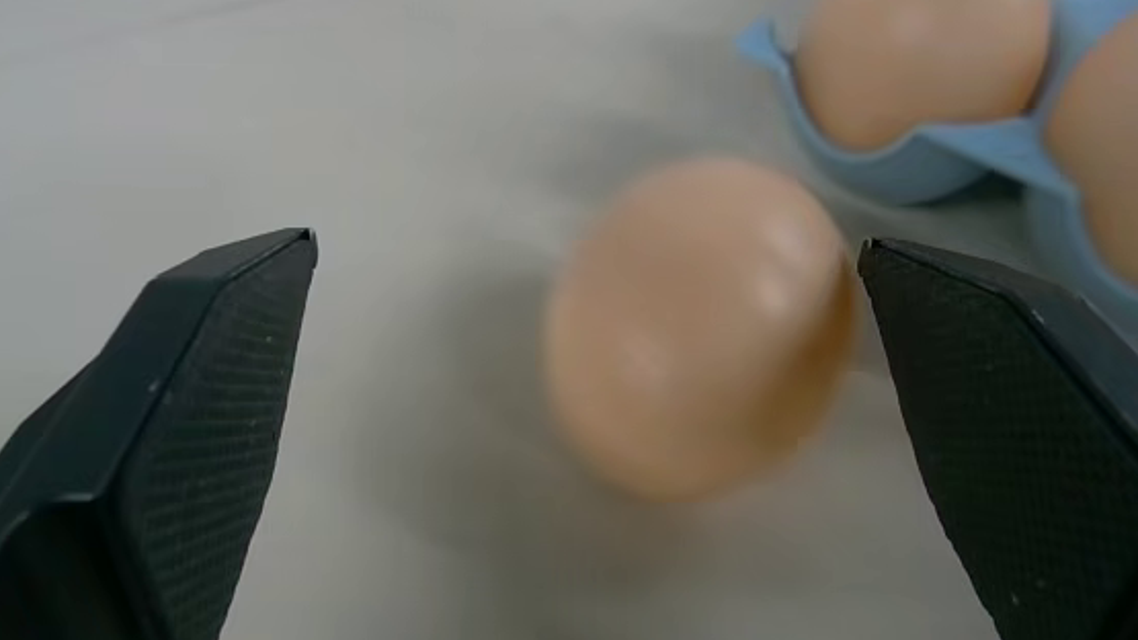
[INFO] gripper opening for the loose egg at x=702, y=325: 4.4 centimetres
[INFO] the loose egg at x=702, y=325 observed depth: 9.6 centimetres
